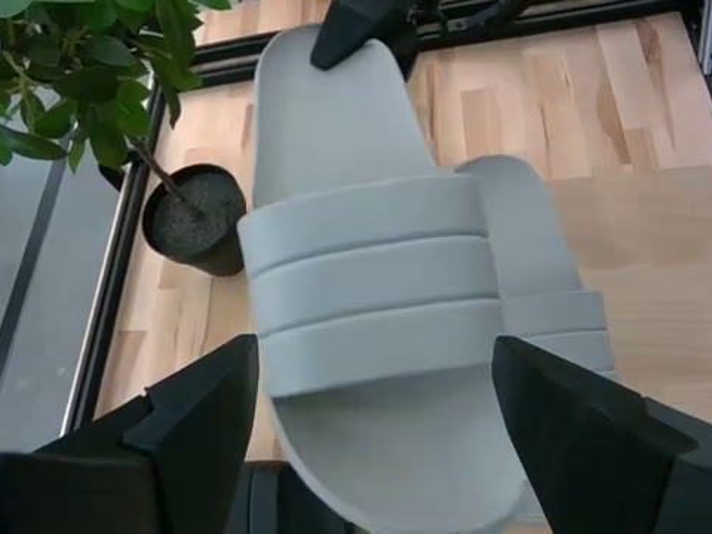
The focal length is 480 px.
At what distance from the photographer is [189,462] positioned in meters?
0.067

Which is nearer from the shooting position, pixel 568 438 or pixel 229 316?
pixel 568 438

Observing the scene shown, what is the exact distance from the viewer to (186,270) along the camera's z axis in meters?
0.613

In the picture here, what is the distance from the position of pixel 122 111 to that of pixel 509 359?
1.052ft

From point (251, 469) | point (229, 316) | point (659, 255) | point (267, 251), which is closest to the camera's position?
point (267, 251)

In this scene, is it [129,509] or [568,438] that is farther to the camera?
[568,438]

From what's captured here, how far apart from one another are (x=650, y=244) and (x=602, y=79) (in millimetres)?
342

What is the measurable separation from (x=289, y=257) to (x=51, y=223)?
7.176 ft

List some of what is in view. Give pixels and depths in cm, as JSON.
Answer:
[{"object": "shelf", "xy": [686, 298], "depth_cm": 34.3}]

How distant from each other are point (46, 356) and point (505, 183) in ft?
5.994

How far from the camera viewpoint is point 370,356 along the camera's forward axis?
0.152m

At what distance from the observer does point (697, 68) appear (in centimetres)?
59.2

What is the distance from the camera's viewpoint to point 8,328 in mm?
1761

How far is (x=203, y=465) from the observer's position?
0.072m

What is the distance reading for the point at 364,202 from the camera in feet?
0.520

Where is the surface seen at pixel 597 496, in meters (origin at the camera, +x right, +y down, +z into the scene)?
(0.036, 0.034, 0.073)

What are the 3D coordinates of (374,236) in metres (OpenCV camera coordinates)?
(0.006, -0.010, 0.157)

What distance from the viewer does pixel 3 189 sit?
82.25 inches
